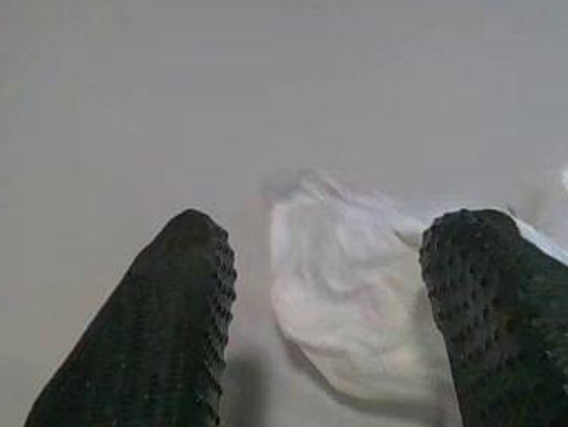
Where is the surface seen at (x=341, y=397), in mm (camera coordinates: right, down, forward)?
(11, 36, 133)

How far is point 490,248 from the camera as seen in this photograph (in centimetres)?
8.3

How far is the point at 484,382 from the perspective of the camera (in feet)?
0.262

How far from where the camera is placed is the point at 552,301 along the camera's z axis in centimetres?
7.1

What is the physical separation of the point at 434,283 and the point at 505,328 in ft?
0.096

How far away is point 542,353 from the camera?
0.066 metres

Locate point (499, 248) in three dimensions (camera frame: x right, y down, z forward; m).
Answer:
(0.026, 0.004, 0.082)

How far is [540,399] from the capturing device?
0.216 ft

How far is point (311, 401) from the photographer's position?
0.134 m

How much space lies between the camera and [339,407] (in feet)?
0.432

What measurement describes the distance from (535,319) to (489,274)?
11 millimetres

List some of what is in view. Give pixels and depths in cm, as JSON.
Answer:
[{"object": "tissue", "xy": [362, 291], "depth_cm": 13.2}]

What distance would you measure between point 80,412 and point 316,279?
0.078m

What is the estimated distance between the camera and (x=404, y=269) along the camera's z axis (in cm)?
13.3
